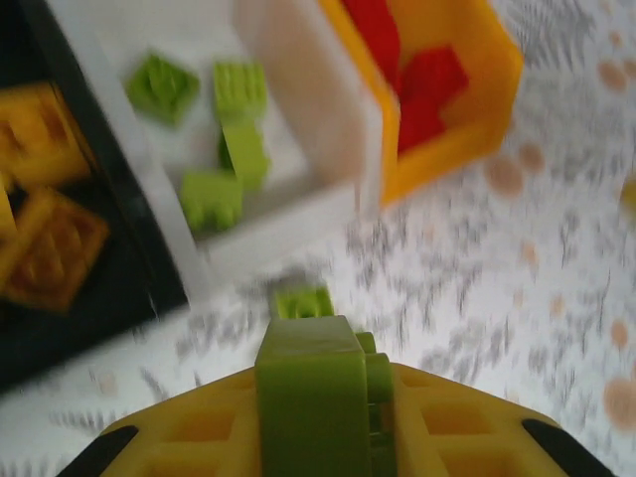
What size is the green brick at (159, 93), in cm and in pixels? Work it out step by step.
Real span: about 3.4 cm
Edge pixels: (149, 114), (175, 63)
Span in the image = sqrt((175 - 149)^2 + (114 - 63)^2) = 57 px
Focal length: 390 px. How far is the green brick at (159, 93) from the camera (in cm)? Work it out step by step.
Depth = focal length * real span / span in the image = 390 * 3.4 / 57 = 23.3 cm
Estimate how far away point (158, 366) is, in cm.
20.7
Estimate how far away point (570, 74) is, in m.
0.388
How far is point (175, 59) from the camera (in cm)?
25.1
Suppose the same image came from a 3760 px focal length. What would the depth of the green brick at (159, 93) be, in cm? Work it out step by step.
Depth = focal length * real span / span in the image = 3760 * 3.4 / 57 = 224.3 cm
